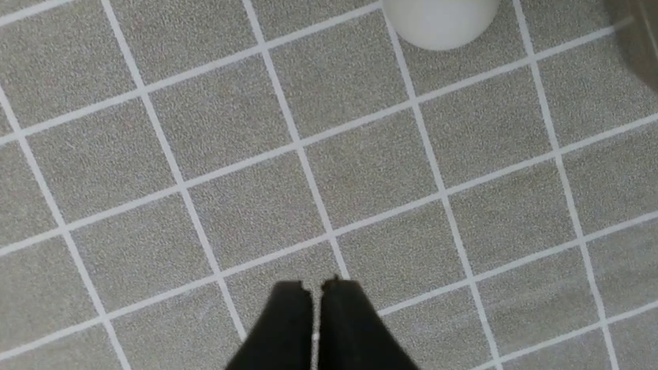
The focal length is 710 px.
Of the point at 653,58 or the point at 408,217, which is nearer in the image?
the point at 653,58

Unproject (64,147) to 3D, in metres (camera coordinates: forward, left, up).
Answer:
(0.262, 0.099, 0.014)

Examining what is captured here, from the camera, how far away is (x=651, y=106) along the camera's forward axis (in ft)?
0.940

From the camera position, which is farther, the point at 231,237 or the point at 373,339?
the point at 231,237

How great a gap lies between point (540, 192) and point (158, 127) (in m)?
0.153

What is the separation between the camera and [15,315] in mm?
276

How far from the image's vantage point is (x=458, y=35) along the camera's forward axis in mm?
239

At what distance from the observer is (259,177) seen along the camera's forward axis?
274 millimetres

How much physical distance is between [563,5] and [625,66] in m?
0.035

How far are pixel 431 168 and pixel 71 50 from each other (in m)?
0.143

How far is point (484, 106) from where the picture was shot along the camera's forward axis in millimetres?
278

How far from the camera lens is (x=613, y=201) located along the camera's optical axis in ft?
0.966

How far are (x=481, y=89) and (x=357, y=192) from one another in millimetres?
62

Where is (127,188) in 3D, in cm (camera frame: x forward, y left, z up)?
(26.9, 7.7, -0.2)

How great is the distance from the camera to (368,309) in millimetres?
105

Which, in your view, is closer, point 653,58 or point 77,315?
point 653,58

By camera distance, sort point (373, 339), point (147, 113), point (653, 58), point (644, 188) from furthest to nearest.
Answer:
point (644, 188), point (147, 113), point (653, 58), point (373, 339)

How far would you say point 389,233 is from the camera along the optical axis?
28.6 centimetres

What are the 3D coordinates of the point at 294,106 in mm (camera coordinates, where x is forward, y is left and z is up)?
(268, 13, 30)

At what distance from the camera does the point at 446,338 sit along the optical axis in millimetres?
300

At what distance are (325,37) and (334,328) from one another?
0.181 m

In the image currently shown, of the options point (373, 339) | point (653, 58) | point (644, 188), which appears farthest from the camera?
point (644, 188)

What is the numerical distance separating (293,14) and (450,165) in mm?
85
